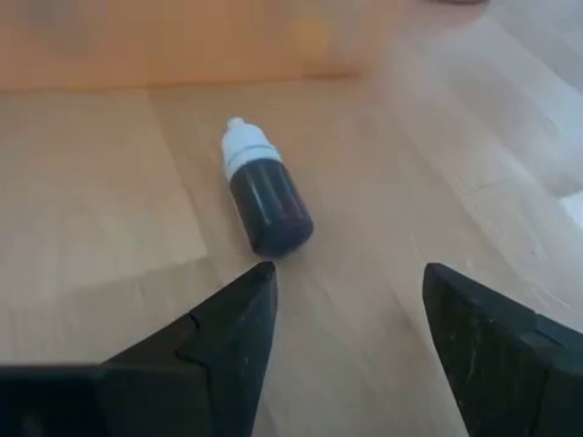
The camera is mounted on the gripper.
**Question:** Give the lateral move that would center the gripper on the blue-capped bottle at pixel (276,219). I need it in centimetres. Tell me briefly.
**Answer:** Just about 2.2 centimetres to the left.

